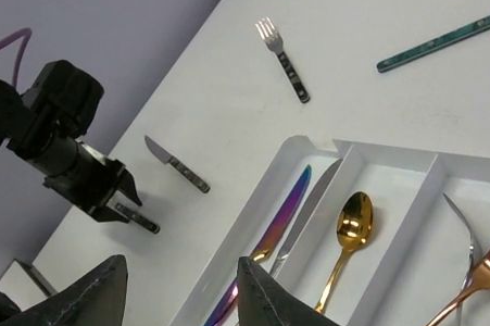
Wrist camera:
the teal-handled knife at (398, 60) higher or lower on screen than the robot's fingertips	higher
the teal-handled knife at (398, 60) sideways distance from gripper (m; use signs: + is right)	0.228
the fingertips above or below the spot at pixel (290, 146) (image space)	below
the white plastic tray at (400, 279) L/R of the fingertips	right
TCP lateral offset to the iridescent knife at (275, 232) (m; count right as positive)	0.088
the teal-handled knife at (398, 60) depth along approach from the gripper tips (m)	0.353
